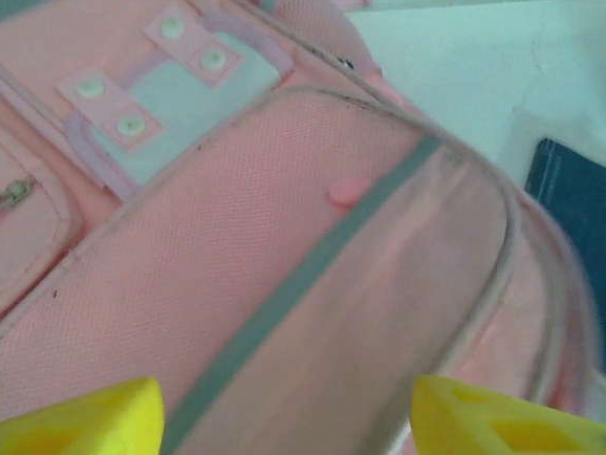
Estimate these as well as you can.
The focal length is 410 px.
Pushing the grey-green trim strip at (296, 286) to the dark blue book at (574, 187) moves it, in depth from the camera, farther
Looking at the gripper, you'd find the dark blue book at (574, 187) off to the right in this shot.
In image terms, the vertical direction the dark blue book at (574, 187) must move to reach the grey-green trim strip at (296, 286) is down.
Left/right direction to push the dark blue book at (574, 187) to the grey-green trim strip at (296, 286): left.
